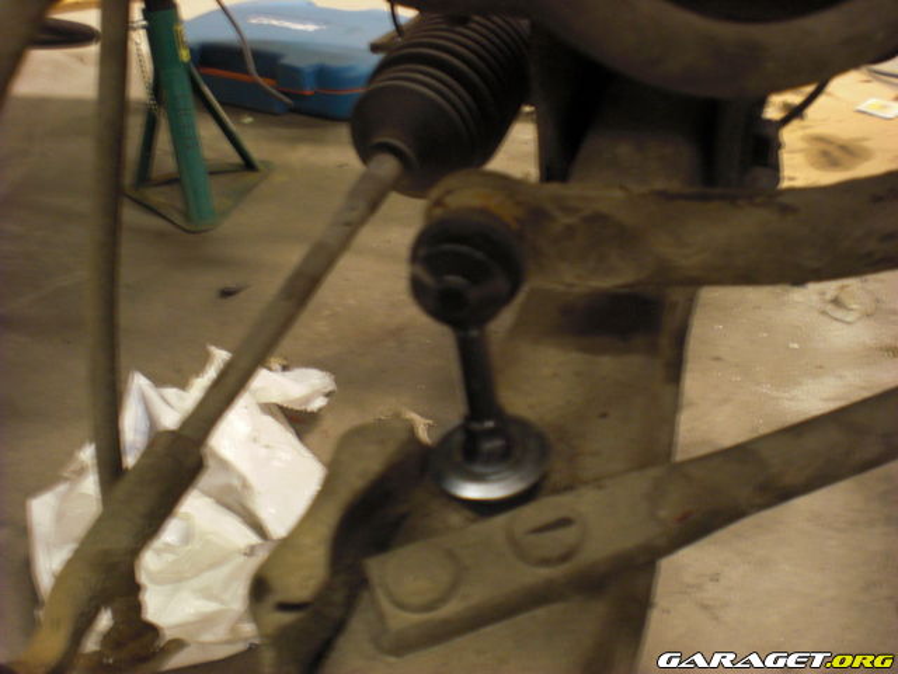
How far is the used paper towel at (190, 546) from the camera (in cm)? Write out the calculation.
Endpoints: (299, 368), (175, 664)
True size ≈ 25.7 cm
Apparent size = sqrt((299 - 175)^2 + (664 - 368)^2) = 321 px
Focal length ≈ 990 px
Distance from the camera = focal length * true size / apparent size = 990 * 25.7 / 321 = 79.3 cm
